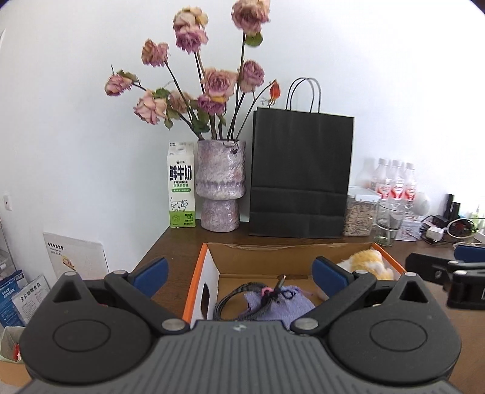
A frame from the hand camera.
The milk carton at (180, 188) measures 7.0 centimetres across.
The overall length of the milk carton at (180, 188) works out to 23.6 centimetres.
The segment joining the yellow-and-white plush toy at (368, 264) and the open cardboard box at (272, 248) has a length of 16.9 centimetres.
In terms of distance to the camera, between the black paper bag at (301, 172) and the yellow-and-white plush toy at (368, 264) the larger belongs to the black paper bag.
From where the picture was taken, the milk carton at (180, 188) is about 59.0 centimetres away.
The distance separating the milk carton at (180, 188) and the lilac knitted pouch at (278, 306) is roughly 41.3 centimetres.
